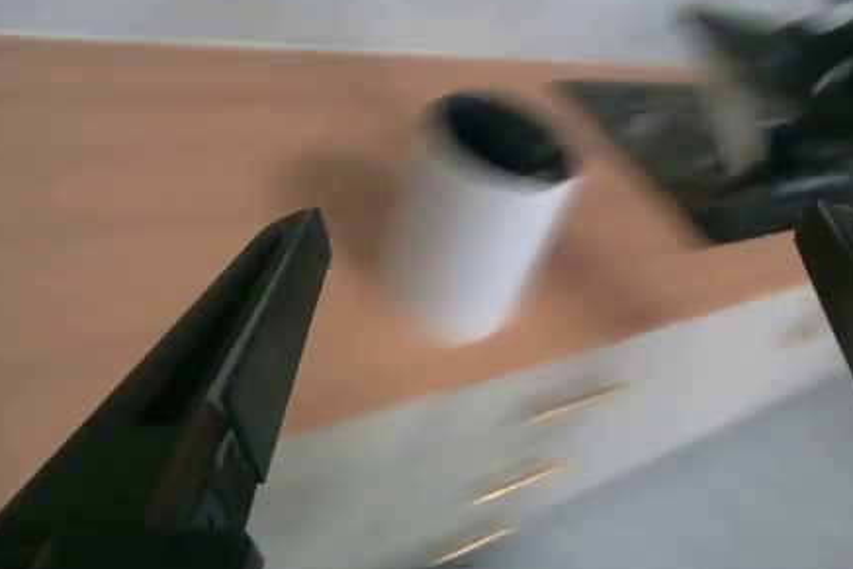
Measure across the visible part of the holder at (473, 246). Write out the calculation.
Physical size ≈ 23.6 cm
Edge pixels: (446, 336), (516, 106)
Apparent size = √((516 − 446)² + (336 − 106)²) = 240 px
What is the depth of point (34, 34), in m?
0.771
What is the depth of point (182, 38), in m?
0.867
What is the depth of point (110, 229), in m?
0.590
